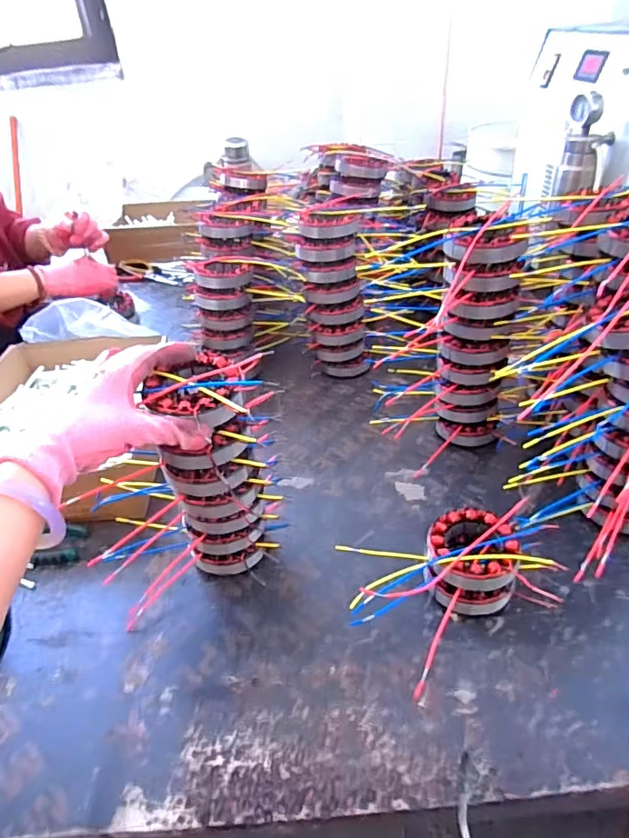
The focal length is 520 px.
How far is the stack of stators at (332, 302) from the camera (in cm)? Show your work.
Opposite edges: (324, 204), (337, 379)
Real size ≈ 27.5 cm
Size in pixels = √((337 − 324)² + (379 − 204)²) = 175 px
Depth = focal length × real size / size in pixels = 520 × 27.5 / 175 = 81.7 cm
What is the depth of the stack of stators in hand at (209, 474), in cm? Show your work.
Opposite edges: (186, 366), (242, 574)
Real size ≈ 20.8 cm
Size in pixels = √((242 − 186)² + (574 − 366)²) = 215 px
Depth = focal length × real size / size in pixels = 520 × 20.8 / 215 = 50.3 cm
